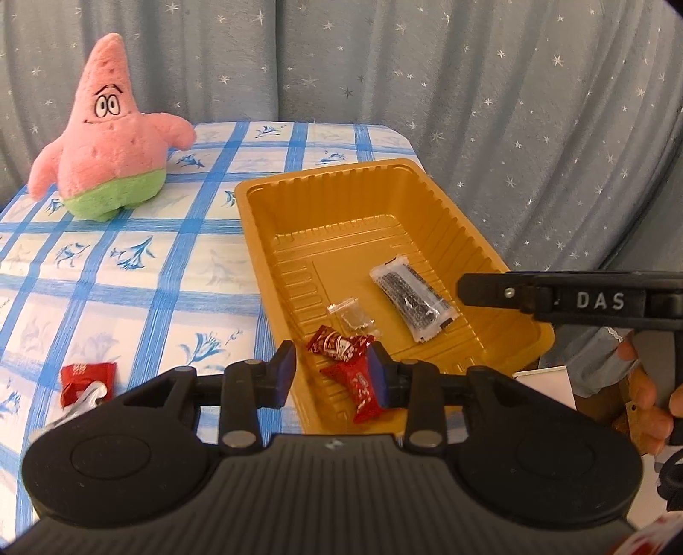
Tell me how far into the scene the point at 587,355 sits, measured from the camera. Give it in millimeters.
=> 865
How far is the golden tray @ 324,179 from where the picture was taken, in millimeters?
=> 341
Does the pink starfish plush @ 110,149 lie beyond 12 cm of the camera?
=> yes
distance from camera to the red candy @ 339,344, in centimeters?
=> 25.4
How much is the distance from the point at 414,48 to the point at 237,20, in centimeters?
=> 34.6
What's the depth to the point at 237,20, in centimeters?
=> 41.5
